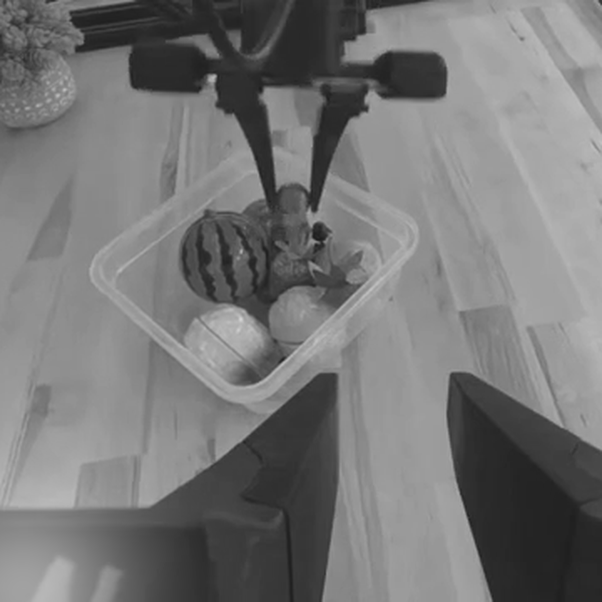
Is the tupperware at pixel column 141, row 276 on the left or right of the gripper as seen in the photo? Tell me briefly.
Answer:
Going by the photo, left.
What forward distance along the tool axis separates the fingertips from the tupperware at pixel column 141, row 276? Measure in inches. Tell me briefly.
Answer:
Close to 11.5 in.
